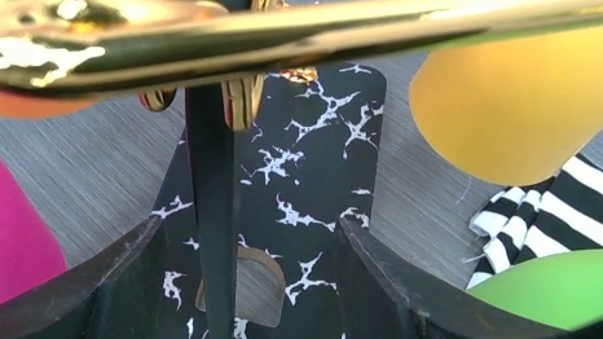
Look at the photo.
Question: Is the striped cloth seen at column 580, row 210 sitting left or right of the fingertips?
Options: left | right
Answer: right

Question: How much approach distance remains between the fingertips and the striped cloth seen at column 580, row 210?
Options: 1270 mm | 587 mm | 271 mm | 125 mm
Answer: 125 mm

